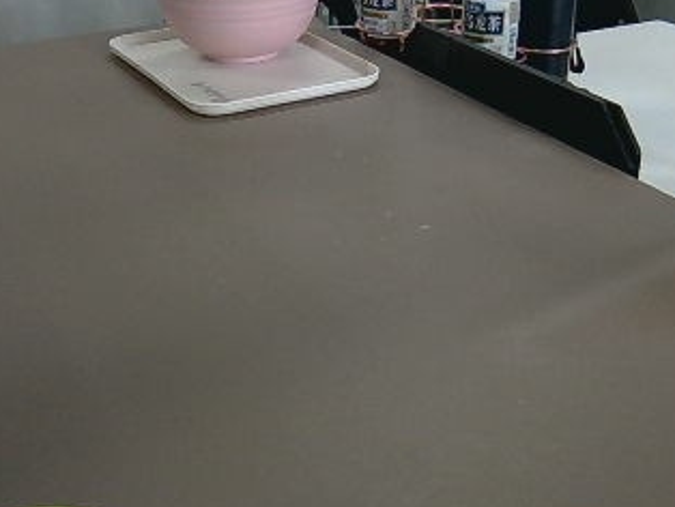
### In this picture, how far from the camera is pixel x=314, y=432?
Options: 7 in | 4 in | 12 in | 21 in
21 in

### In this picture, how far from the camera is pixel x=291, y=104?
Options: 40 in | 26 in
40 in

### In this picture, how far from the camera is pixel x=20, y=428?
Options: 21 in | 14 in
21 in

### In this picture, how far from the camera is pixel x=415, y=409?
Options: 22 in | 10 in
22 in

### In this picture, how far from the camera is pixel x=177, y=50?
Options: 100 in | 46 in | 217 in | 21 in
46 in

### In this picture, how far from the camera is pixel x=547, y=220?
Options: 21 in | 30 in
30 in

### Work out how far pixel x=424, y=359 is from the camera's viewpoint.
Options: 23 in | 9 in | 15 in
23 in

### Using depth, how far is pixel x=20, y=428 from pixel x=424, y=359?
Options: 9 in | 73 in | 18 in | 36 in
9 in

